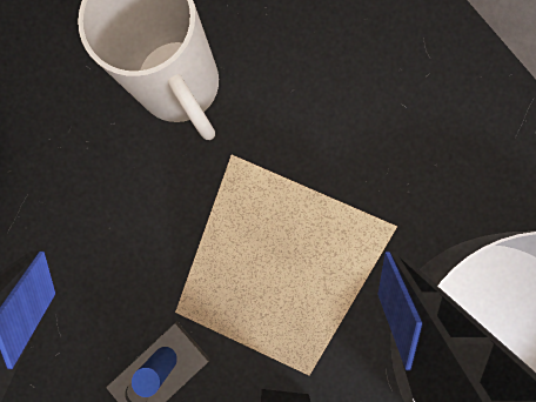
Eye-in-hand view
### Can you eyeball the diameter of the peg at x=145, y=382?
~1.9 cm.

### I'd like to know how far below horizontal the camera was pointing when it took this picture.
~86 degrees.

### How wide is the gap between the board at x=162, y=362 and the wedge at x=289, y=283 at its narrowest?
~0.6 cm.

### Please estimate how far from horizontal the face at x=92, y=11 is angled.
~90 degrees.

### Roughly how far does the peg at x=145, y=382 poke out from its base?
~5.3 cm.

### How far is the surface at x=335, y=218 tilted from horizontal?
~29 degrees.

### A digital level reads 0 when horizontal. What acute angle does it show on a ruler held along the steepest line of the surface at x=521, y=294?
~0 degrees.

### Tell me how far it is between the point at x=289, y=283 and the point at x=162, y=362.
~10.7 cm.

